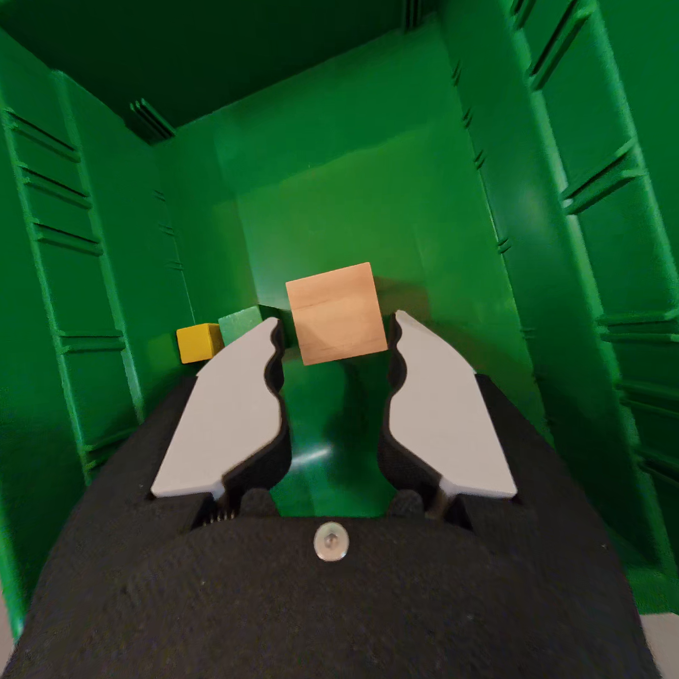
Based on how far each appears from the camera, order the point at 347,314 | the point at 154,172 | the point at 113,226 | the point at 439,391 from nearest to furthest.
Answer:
the point at 439,391
the point at 347,314
the point at 113,226
the point at 154,172

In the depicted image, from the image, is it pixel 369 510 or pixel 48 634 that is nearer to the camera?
pixel 48 634

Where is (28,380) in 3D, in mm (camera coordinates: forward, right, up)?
(103, -110, -15)

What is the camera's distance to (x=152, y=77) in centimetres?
15.5

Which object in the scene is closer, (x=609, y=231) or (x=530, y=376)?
(x=609, y=231)

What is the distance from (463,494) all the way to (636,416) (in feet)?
0.276

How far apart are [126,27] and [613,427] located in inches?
10.36

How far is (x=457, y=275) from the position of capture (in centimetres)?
15.9

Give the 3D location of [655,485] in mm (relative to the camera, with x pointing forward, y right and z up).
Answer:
(99, 106, -49)

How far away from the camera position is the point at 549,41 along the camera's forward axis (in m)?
0.095

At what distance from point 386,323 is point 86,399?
14.2 cm

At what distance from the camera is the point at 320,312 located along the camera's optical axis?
0.130m

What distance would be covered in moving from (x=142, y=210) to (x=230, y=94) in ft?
0.280

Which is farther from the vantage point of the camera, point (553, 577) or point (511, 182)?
point (511, 182)

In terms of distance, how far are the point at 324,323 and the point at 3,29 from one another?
18.3 cm

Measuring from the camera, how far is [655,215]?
0.078 m

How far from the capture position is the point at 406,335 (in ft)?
0.361

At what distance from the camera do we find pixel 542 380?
5.77 inches

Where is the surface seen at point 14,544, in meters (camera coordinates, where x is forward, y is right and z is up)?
(0.090, -0.101, -0.064)

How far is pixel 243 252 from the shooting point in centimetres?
18.0

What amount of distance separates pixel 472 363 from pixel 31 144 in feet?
0.739

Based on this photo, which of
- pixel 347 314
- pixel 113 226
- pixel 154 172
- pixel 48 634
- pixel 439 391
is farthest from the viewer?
pixel 154 172

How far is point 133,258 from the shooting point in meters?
0.155
